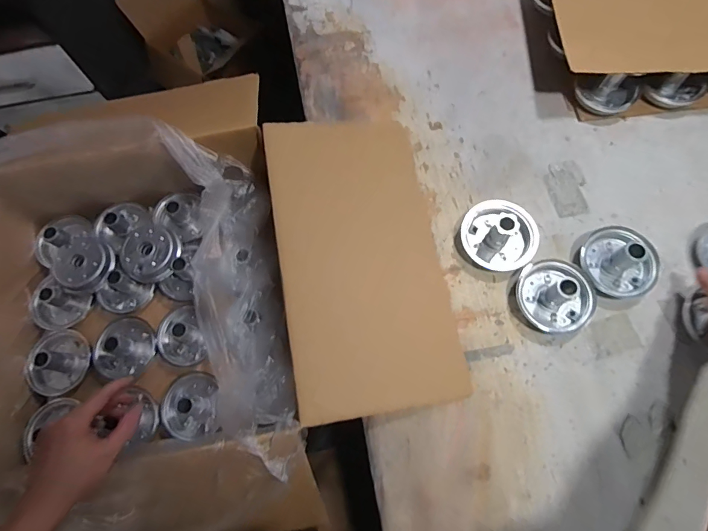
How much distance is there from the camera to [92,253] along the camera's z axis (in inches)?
24.93

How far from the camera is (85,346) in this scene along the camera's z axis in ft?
2.11

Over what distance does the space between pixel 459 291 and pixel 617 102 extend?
397 mm

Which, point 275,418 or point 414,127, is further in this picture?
point 414,127

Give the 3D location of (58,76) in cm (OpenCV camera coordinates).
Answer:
(-68.5, -43.6, 95.2)

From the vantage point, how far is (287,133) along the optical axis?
555 mm

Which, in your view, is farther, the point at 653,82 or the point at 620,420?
the point at 653,82

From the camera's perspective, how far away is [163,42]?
125.7 cm

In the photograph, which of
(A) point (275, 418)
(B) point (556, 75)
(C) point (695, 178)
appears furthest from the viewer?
(B) point (556, 75)

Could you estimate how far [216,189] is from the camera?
1.974 feet

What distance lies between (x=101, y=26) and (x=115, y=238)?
2.562 feet

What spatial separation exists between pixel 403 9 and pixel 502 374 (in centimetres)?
63.2

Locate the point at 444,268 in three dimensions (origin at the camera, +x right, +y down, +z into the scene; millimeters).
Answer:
(122, 4, 553)

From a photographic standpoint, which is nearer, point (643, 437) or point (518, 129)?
point (643, 437)

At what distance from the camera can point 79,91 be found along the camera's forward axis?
3.288 ft

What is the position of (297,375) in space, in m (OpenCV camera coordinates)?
(-0.065, 0.125, 0.471)

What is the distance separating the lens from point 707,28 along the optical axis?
0.60 meters

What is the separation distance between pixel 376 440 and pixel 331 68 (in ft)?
1.86

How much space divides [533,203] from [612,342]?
208 mm

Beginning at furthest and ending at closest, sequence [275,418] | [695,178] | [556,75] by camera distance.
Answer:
[556,75] > [695,178] > [275,418]

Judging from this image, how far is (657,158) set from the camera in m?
0.61

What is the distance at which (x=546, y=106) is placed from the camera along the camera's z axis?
0.63 meters

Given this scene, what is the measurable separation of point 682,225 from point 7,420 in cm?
96.2
